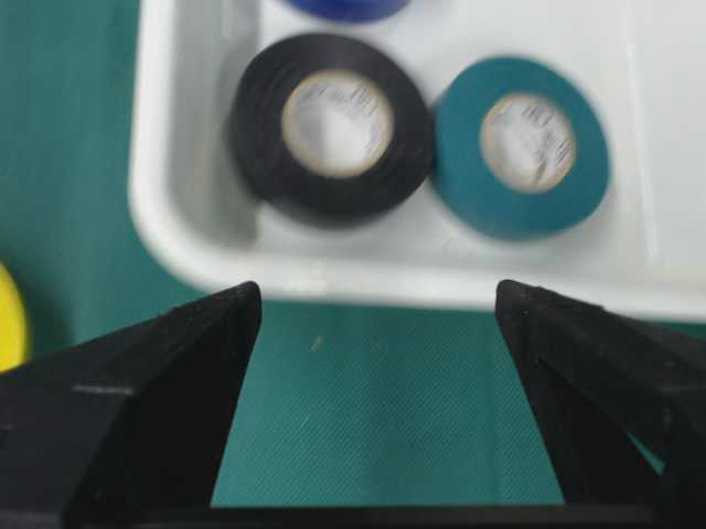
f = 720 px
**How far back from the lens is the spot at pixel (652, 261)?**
294 mm

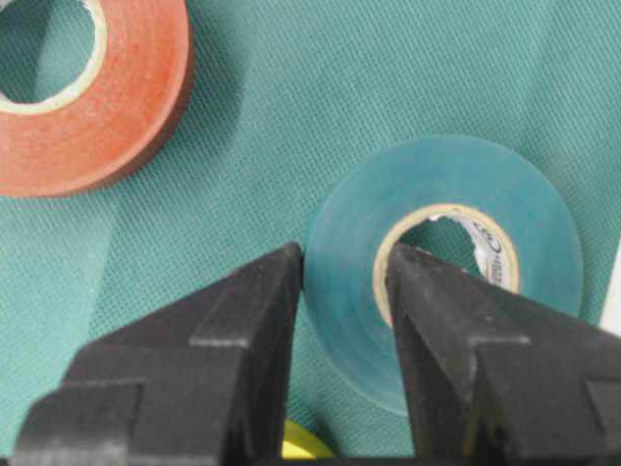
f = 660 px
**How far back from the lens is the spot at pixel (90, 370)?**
80 mm

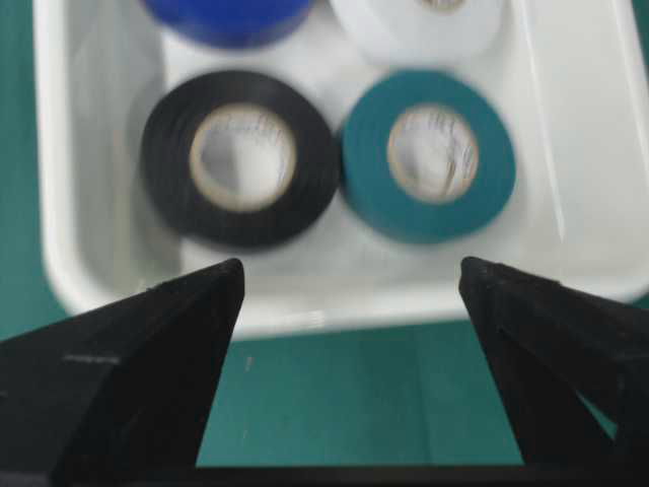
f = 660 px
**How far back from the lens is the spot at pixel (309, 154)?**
240 mm

